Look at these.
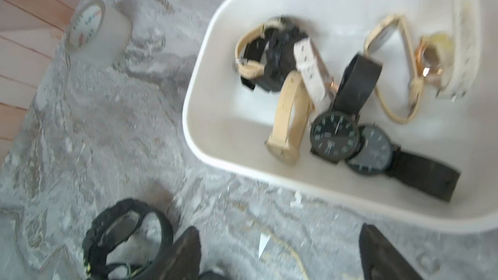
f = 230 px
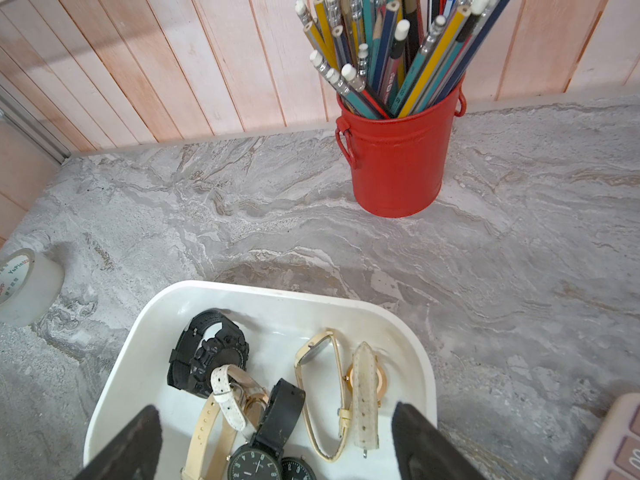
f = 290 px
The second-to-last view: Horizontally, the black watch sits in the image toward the right.
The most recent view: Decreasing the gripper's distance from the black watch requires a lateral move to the left.
